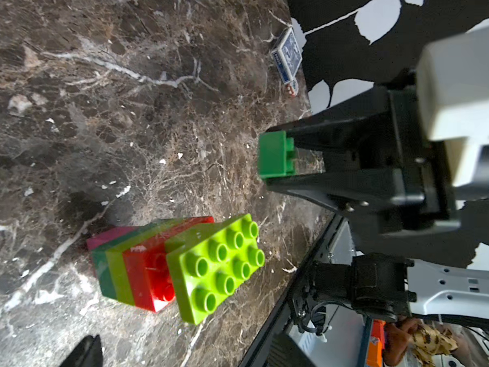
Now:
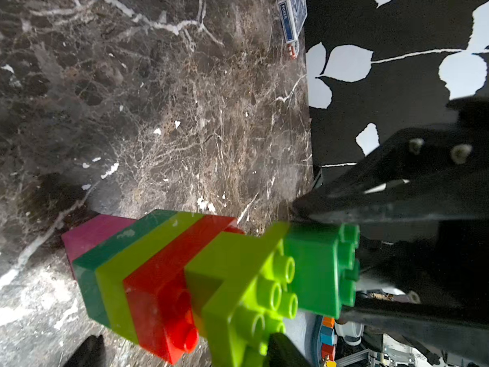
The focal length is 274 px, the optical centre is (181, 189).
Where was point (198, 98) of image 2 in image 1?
[199, 134]
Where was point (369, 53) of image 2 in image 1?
[370, 84]
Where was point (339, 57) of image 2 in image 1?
[342, 91]
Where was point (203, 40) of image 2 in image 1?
[200, 89]
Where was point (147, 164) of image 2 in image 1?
[155, 187]
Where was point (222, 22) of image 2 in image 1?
[217, 73]
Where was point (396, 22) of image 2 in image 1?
[391, 54]
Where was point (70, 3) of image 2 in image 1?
[92, 74]
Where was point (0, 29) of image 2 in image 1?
[46, 96]
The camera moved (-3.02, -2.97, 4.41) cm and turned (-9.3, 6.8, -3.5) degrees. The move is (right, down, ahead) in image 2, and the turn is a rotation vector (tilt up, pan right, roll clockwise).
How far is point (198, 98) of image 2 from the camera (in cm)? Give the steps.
In image 1: (199, 134)
Lens distortion: small, but non-square pixels can throw off triangulation
Estimated depth ≈ 27.9 cm
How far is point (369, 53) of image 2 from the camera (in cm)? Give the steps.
In image 1: (370, 84)
Lens distortion: small, but non-square pixels can throw off triangulation
Estimated depth ≈ 58.3 cm
